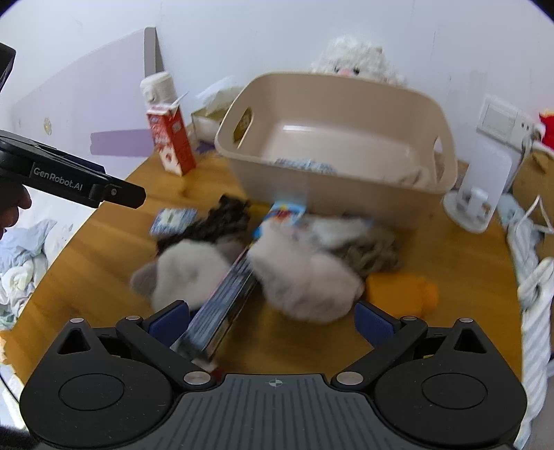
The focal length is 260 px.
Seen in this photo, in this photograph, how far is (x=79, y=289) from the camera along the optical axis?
0.286 metres

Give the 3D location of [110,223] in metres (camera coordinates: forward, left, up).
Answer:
(0.368, 0.287, 0.033)

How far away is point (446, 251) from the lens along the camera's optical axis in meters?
0.307

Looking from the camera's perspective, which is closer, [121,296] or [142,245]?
[121,296]

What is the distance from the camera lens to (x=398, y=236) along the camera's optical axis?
1.070 ft

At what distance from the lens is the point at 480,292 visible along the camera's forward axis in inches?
10.30

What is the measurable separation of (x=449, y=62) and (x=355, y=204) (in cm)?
38.0

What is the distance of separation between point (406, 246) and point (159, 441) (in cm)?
34.3

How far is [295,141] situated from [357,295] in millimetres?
300

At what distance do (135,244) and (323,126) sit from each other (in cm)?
36.4

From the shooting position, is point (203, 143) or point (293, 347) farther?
point (203, 143)

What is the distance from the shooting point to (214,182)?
0.416 meters

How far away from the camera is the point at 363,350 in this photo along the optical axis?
0.236 meters

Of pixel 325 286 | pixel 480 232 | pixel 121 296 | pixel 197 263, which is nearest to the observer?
pixel 325 286

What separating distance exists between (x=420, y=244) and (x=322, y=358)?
206mm

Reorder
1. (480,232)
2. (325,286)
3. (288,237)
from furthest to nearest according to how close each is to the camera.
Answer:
1. (480,232)
2. (288,237)
3. (325,286)

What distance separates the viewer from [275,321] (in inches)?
10.30

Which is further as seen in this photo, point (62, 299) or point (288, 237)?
point (62, 299)

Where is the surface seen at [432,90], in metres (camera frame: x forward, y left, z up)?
(0.377, -0.302, 0.304)

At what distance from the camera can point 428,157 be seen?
327 millimetres

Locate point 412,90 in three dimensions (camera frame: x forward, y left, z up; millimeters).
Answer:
(298, -199, 229)

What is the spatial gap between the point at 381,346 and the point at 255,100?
39.6cm

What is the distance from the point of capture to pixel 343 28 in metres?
0.349
